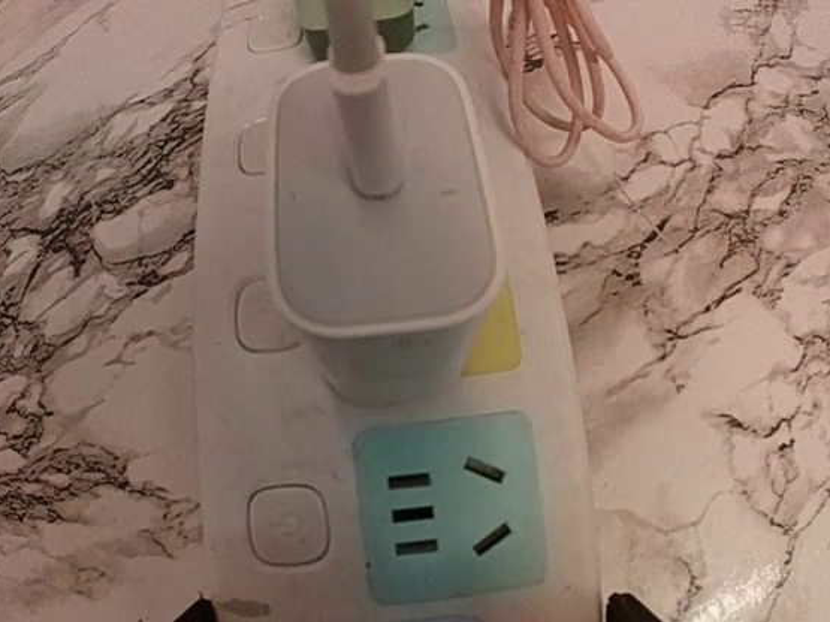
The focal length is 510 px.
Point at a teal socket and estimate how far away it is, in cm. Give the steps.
Position in the image: (449, 489)
Endpoints: (360, 518), (539, 498)
Apparent size = √((539 - 360)² + (518 - 498)²) = 180 px
True size ≈ 3.4 cm
Distance = focal length × true size / apparent size = 510 × 3.4 / 180 = 9.6 cm
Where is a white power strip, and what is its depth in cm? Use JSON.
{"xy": [356, 519], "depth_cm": 9.0}
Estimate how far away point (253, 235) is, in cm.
10.1
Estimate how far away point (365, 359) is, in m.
0.068
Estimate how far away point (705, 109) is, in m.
0.141
